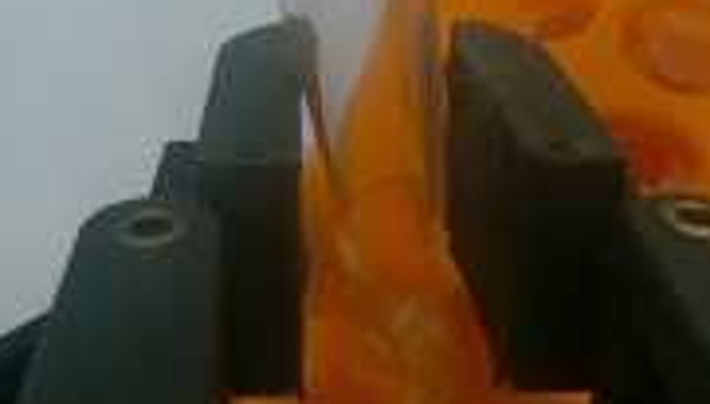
The camera is separated from the spot at [476, 307] by 8.9 centimeters.
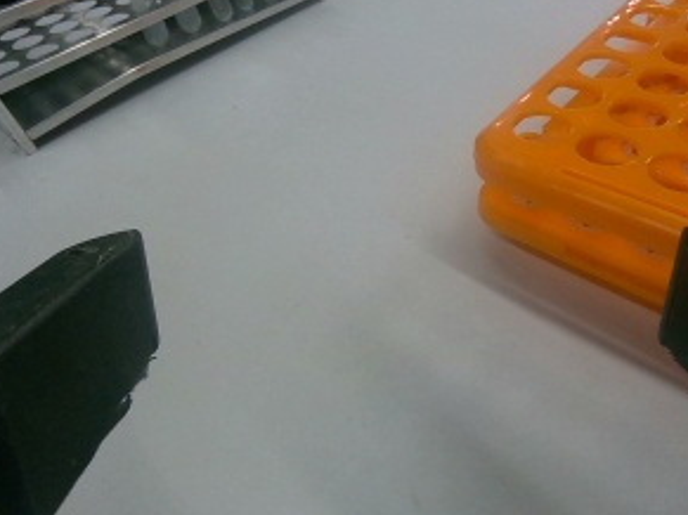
The camera is separated from the spot at [374, 67] by 31.4 centimeters.
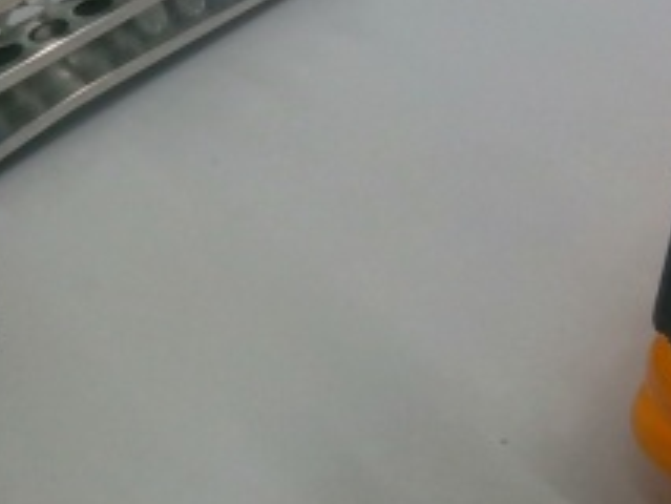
The camera is separated from the spot at [628, 379] by 19.7 centimeters.
